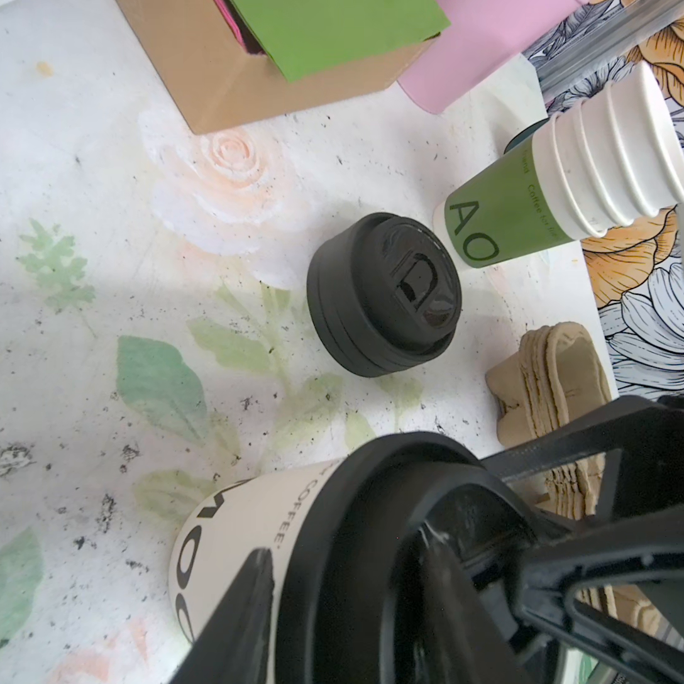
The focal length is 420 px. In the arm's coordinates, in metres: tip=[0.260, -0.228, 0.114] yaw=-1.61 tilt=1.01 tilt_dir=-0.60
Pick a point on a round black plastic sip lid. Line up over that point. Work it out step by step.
Round black plastic sip lid: pixel (383, 283)
Spot straight below the gripper: (345, 576)
Gap right in the picture ≈ 0.078 m
Gap up in the picture ≈ 0.112 m
Picture right, in the arm's axes = (cos(yaw), sin(yaw)) = (cos(-1.61), sin(-1.61)) = (-0.039, -0.999)
Picture up, in the arm's axes = (-sin(yaw), cos(yaw)) = (0.999, -0.039)
Move = gap right × picture right + gap up × picture up = 0.078 × (-0.039, -0.999) + 0.112 × (0.999, -0.039) = (0.109, -0.082) m
Target = tip + move = (0.260, -0.228) + (0.109, -0.082) = (0.369, -0.310) m
Length of the move = √(0.109² + (-0.082)²) = 0.136 m
Lined up to begin with (within 0.02 m)? 0.136 ≥ 0.02, so no
